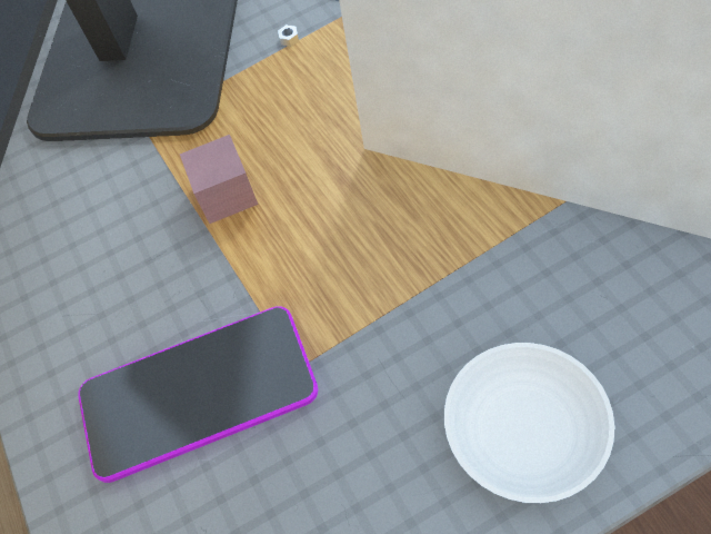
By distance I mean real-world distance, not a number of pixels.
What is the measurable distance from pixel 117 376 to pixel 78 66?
309mm

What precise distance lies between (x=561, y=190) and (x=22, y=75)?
1.223 ft

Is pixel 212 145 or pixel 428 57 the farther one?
pixel 212 145

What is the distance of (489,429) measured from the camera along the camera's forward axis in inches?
18.57

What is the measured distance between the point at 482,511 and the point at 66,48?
535 millimetres

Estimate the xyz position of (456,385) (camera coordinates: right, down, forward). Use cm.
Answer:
(6.2, 7.3, 46.7)

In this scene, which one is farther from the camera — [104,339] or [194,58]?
[194,58]

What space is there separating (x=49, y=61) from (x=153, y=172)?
0.169 m

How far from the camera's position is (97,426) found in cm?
49.7

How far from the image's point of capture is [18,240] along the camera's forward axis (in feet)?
1.947

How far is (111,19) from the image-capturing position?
2.092 ft

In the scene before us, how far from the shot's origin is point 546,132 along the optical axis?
498mm

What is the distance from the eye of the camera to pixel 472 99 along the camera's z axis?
19.65 inches

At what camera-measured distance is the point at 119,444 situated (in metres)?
0.489

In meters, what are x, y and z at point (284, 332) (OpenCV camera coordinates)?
(-0.048, 0.044, 0.516)

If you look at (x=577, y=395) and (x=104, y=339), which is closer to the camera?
(x=577, y=395)

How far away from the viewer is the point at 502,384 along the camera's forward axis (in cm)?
48.3
